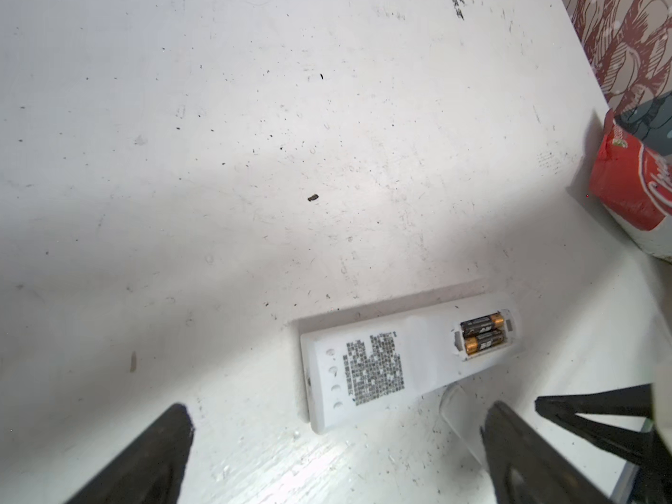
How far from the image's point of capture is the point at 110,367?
0.149 meters

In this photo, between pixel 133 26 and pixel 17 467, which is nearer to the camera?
pixel 17 467

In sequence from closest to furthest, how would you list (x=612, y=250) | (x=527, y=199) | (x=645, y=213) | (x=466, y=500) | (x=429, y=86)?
(x=466, y=500) → (x=429, y=86) → (x=527, y=199) → (x=645, y=213) → (x=612, y=250)

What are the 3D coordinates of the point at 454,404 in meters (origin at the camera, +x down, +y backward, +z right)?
(0.100, -0.233, 0.084)

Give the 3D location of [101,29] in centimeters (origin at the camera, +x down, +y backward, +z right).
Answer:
(-11.5, -17.0, -12.9)

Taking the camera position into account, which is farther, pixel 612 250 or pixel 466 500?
pixel 612 250

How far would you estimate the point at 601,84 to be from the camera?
530mm

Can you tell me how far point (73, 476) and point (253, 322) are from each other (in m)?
0.091

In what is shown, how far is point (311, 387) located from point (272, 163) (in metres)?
0.128

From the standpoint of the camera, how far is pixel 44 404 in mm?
137

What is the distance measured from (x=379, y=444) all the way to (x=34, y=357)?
0.182 m

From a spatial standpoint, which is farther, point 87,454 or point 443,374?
point 443,374

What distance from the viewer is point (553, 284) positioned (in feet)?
1.065

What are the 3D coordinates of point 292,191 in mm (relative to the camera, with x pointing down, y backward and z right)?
(-37, -206, -29)

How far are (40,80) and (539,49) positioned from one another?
525 millimetres

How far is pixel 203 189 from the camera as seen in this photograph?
18.1cm

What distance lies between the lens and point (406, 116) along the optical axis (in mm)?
270

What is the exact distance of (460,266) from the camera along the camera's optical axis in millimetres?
267

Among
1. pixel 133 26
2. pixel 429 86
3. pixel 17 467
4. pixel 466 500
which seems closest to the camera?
pixel 17 467

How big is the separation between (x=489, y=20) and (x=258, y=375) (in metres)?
0.437

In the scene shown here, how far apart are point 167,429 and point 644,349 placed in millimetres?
512

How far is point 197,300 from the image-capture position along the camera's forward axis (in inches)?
6.69

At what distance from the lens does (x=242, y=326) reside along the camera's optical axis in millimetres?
178
